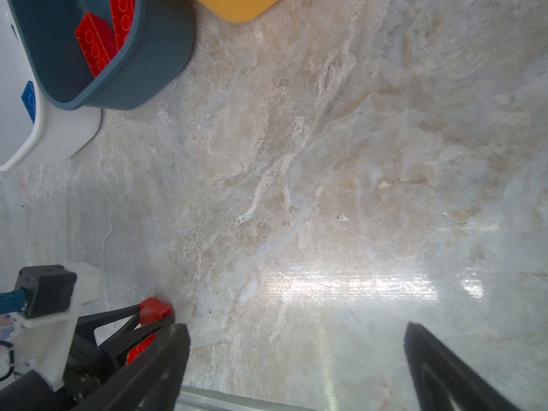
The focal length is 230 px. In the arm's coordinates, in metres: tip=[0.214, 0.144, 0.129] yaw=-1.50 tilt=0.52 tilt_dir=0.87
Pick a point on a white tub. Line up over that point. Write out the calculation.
White tub: at (48, 143)
Spot straight below the gripper: (346, 251)
Offset right in the picture ≈ -0.330 m
Offset up in the picture ≈ 0.098 m
Picture right, in the arm's axes = (cos(yaw), sin(yaw)) = (cos(-1.50), sin(-1.50)) = (0.071, -0.997)
Picture up, in the arm's axes = (-sin(yaw), cos(yaw)) = (0.997, 0.071)
Move = offset right * picture right + offset up * picture up = -0.330 * (0.071, -0.997) + 0.098 * (0.997, 0.071) = (0.074, 0.336) m
Goal = tip + move = (0.214, 0.144) + (0.074, 0.336) = (0.288, 0.480) m
Length of the move = sqrt(0.074^2 + 0.336^2) = 0.344 m
Lined up already (within 0.02 m)? 0.344 >= 0.02, so no
